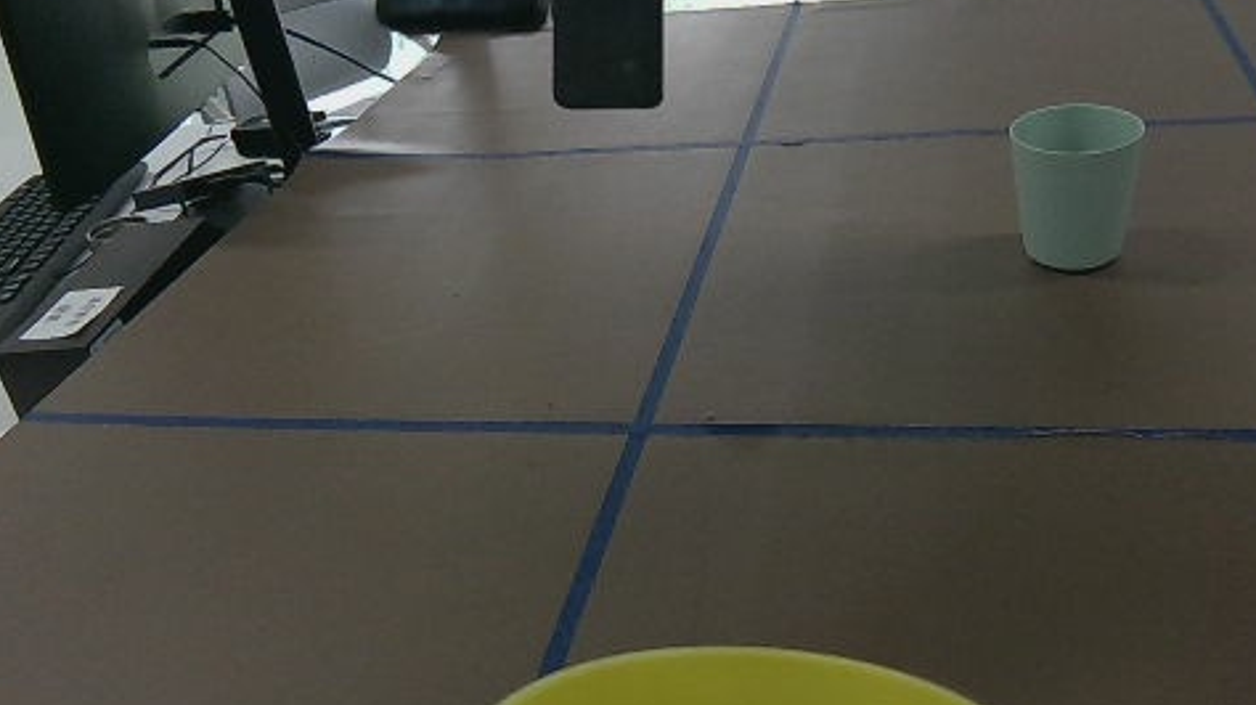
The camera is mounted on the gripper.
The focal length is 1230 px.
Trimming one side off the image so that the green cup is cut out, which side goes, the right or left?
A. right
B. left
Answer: A.
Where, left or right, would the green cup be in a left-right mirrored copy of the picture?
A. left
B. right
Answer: A.
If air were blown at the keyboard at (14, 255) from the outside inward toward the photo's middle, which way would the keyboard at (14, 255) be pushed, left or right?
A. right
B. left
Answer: A.
